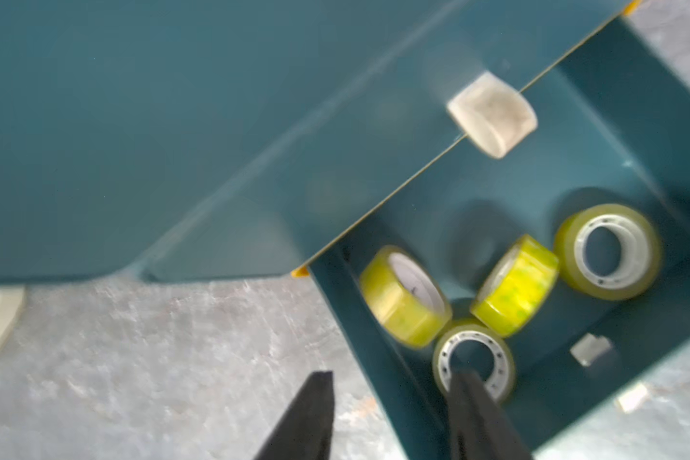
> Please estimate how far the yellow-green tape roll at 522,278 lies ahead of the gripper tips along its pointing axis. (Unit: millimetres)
That'd be 58mm.
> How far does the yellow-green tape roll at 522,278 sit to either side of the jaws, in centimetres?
Roughly 6.3cm right for the yellow-green tape roll at 522,278.
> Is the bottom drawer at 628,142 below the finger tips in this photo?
No.
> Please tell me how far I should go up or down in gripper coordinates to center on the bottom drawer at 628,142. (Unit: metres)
The up/down offset of the bottom drawer at 628,142 from the tool axis, in gripper coordinates, is 0.033m up.
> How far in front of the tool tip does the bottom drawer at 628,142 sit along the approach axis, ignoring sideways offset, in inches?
Around 4.7in forward.
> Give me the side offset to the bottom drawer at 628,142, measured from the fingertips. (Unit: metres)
Estimate: 0.139m right.
